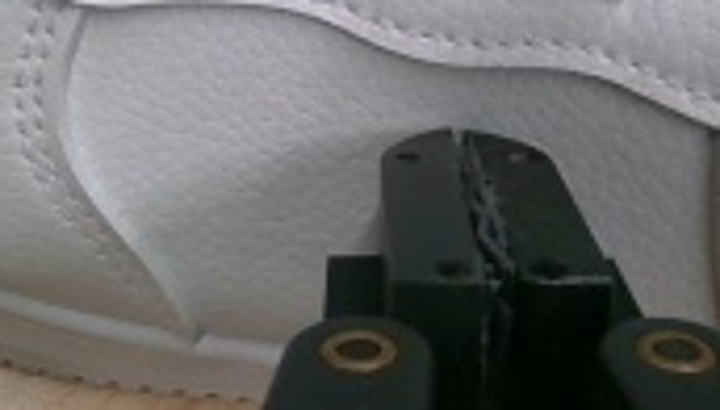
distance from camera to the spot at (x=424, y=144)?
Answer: 0.098 meters
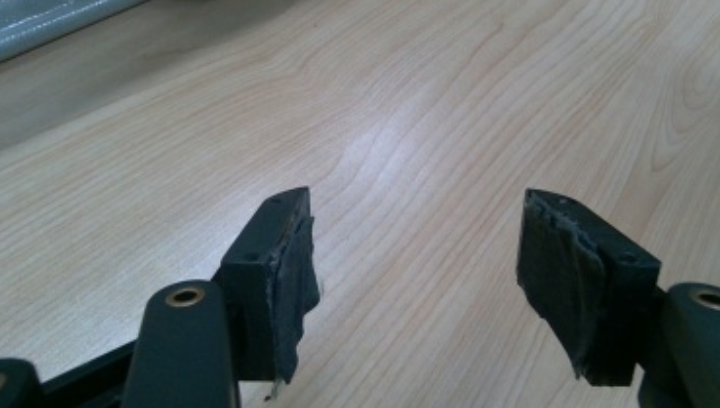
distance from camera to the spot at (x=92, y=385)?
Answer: 0.065 meters
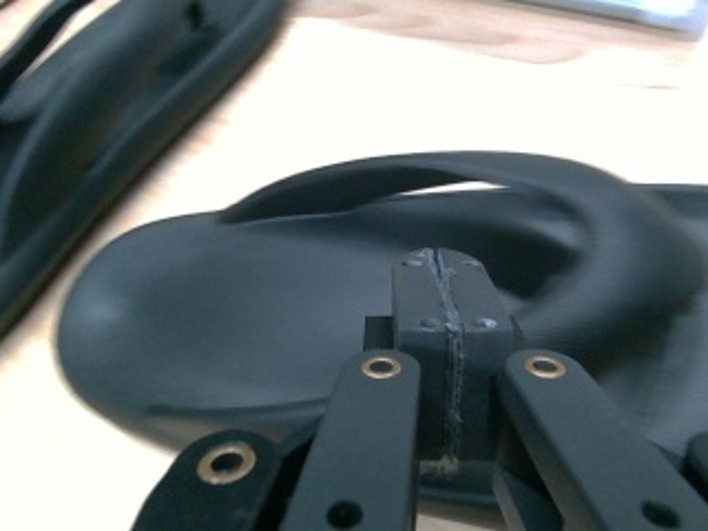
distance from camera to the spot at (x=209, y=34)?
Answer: 0.268 meters
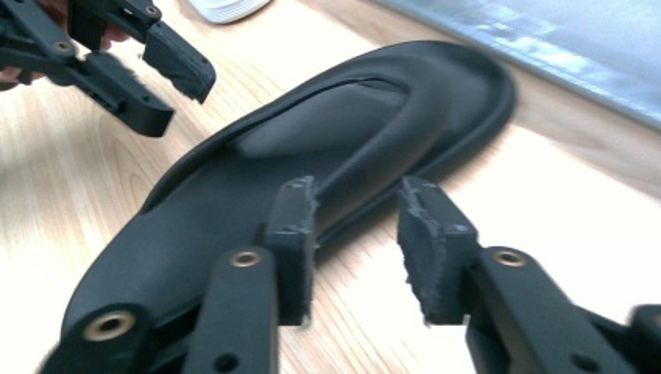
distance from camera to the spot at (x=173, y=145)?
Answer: 0.258 meters
